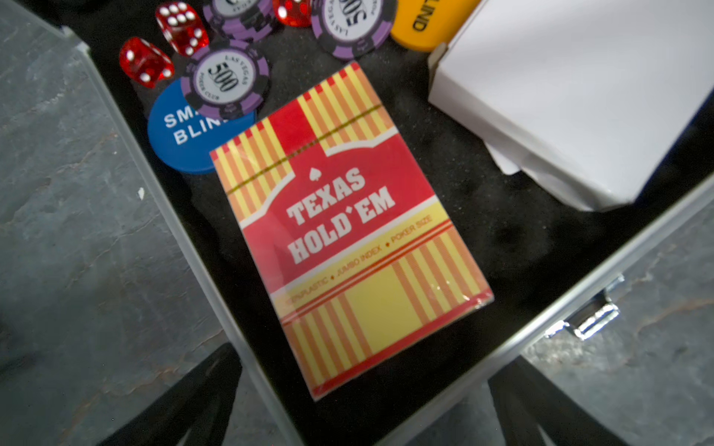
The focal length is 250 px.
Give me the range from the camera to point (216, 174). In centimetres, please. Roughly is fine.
12
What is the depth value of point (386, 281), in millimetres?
87
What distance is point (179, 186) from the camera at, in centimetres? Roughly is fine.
12
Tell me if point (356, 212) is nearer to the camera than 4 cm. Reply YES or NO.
NO
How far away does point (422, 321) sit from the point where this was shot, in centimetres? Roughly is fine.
8
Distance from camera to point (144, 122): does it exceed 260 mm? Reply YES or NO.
NO
